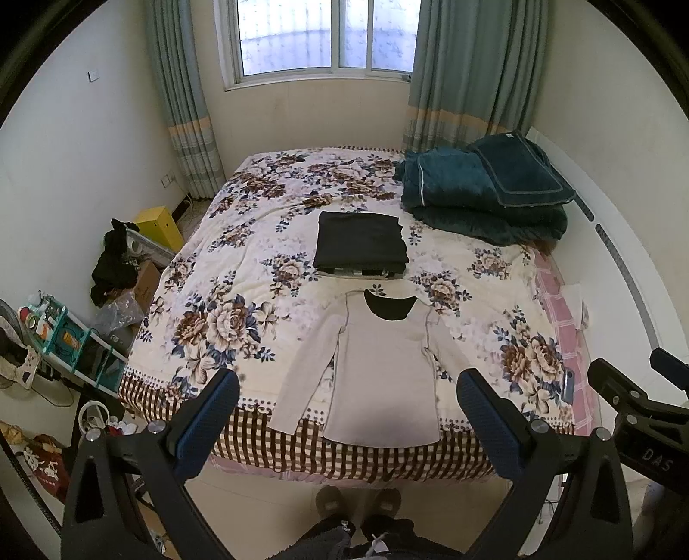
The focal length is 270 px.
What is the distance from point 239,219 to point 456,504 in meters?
1.64

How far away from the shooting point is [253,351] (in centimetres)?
74.8

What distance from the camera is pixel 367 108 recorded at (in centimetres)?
153.1

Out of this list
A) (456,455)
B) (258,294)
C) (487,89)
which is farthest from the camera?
(487,89)

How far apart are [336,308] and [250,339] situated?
0.29m

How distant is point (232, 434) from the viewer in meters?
0.60

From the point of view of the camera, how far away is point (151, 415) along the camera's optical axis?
0.61 metres

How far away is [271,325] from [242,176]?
1052 mm

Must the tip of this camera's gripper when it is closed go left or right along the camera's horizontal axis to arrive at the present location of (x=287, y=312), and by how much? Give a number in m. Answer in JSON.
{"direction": "left", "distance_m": 0.190}

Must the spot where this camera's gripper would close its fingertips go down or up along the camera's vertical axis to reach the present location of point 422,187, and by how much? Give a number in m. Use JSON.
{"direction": "up", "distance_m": 0.484}

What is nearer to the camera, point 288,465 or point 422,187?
point 288,465

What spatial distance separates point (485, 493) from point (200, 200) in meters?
3.08

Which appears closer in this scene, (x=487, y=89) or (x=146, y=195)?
(x=487, y=89)

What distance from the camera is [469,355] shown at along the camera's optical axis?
0.75m

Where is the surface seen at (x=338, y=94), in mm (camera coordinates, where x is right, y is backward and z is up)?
(-70, -1463, 1388)

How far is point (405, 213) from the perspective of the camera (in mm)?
1135

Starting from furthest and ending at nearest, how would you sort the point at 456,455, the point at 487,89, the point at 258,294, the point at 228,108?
1. the point at 228,108
2. the point at 487,89
3. the point at 258,294
4. the point at 456,455

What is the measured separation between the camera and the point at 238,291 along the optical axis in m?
0.87

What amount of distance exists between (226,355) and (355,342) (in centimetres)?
39.9

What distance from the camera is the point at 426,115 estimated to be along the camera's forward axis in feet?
4.85

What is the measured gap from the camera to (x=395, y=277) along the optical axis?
91.9 cm

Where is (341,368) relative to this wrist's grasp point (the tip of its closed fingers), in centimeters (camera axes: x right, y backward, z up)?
(-1.8, -58.2, -17.1)

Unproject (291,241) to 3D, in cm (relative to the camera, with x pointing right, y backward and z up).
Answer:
(-22.1, -101.1, 20.7)

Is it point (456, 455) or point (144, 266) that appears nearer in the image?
point (456, 455)

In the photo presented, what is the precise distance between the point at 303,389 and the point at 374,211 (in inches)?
31.96

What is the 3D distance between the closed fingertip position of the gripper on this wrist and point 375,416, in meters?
0.58

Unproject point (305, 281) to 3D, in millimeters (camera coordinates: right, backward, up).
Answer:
(-146, -892, 42)
